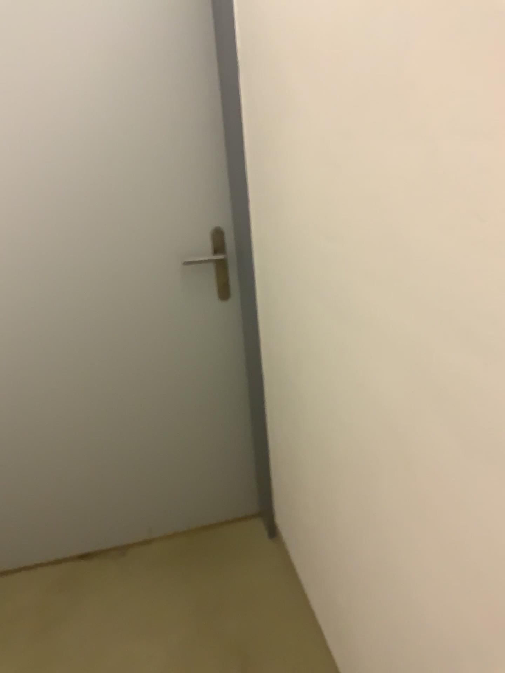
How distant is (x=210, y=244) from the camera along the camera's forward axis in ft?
5.64

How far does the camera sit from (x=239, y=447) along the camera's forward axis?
2.00 meters

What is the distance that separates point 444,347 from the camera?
0.70 metres

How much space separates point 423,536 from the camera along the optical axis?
0.84 metres

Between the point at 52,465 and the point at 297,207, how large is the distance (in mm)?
1221

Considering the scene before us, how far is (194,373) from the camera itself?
187cm

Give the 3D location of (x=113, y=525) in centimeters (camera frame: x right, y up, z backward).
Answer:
(-48, -69, -199)

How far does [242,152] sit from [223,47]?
0.91ft

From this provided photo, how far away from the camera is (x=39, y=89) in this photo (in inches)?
58.0

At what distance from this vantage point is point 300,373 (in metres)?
1.34

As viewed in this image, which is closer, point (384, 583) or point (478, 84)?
point (478, 84)

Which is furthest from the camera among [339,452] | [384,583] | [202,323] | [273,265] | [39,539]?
[39,539]

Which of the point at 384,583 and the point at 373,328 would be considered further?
the point at 384,583

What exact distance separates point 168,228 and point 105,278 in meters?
0.24

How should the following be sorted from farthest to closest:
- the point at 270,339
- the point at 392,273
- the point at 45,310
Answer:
the point at 45,310, the point at 270,339, the point at 392,273

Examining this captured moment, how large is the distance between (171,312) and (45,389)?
46 centimetres

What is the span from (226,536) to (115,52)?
1588 millimetres

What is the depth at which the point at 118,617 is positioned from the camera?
1.74m

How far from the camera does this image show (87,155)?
155cm

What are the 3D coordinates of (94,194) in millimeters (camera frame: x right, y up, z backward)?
(-441, 379, -1595)

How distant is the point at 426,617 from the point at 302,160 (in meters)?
0.83

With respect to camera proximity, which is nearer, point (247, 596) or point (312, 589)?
point (312, 589)

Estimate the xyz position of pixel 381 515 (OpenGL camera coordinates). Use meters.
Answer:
(0.23, -0.33, -1.00)
